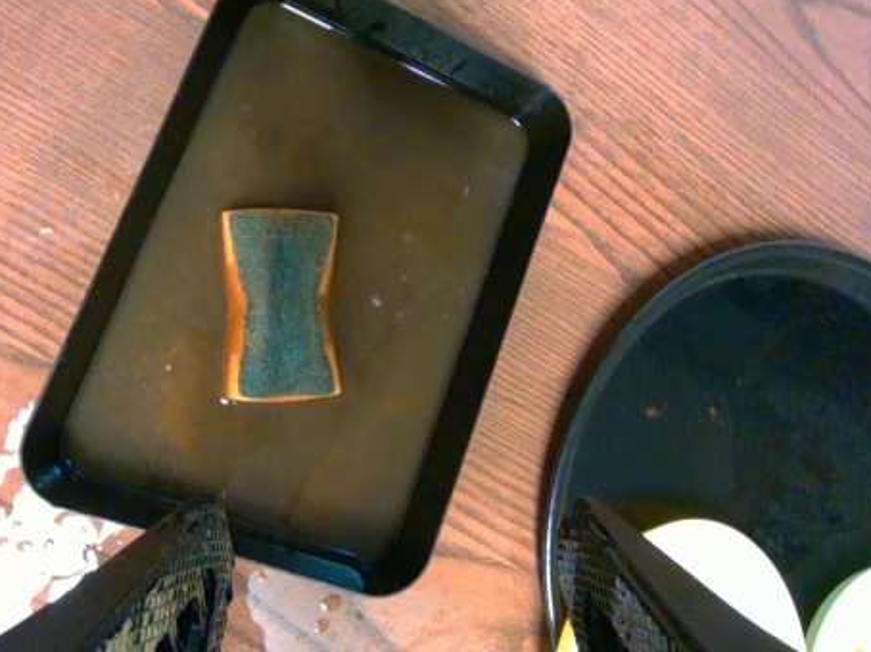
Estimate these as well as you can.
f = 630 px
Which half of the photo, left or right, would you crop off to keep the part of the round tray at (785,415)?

Left

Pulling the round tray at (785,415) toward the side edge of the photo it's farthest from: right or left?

Left

